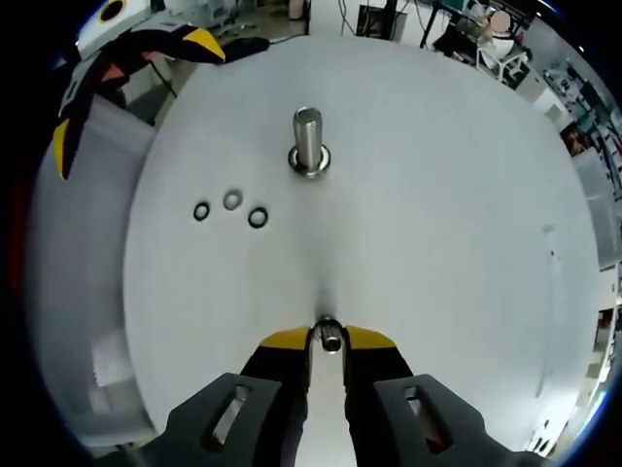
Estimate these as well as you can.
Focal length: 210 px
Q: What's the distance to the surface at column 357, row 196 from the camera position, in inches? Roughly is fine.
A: 7 in.
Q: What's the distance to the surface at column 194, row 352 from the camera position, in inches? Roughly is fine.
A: 5 in.
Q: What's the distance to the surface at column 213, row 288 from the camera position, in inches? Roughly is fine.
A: 6 in.
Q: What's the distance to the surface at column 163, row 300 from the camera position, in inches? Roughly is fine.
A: 6 in.
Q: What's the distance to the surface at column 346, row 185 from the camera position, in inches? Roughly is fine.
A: 7 in.
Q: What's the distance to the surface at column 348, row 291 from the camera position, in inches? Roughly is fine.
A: 6 in.
